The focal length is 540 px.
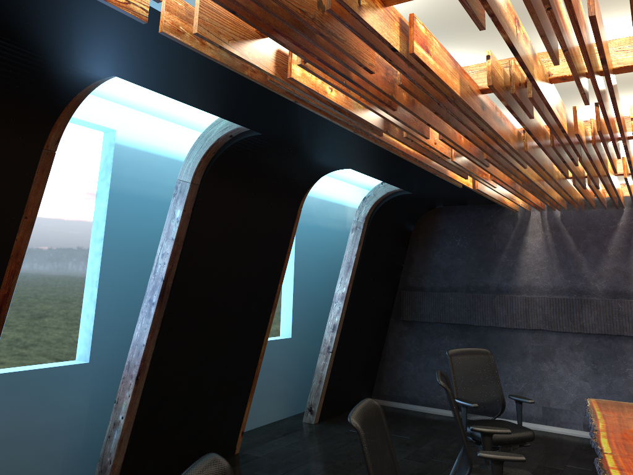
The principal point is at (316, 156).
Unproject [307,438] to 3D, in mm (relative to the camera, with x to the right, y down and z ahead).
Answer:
(-108, 3390, 6505)

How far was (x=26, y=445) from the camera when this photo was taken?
4462 millimetres

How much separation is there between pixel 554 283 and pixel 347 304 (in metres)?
2.89

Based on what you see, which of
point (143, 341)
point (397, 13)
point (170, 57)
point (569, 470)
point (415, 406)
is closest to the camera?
point (397, 13)

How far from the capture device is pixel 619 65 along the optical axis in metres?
3.08

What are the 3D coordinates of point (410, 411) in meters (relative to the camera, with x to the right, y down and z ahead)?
(1.39, 3.80, 8.07)

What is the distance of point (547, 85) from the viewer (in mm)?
3199

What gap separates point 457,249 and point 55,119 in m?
6.38

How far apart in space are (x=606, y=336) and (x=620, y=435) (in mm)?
3470

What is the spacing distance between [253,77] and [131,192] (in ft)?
10.5

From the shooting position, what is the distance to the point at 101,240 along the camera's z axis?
17.3ft

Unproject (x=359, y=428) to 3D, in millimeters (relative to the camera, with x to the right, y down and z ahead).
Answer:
(205, 1296, 2584)

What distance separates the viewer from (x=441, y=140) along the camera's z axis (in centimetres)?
411

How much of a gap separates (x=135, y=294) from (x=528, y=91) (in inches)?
168

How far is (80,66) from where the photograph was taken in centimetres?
317

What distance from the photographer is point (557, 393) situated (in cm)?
723

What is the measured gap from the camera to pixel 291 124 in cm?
422

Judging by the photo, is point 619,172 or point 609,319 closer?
point 619,172

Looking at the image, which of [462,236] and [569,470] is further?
[462,236]

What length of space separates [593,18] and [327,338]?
6.06 metres

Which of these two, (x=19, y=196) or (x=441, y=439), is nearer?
(x=19, y=196)

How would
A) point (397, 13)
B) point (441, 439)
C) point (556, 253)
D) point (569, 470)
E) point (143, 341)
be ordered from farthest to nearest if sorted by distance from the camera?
point (556, 253)
point (441, 439)
point (569, 470)
point (143, 341)
point (397, 13)

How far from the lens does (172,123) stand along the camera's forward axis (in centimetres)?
618
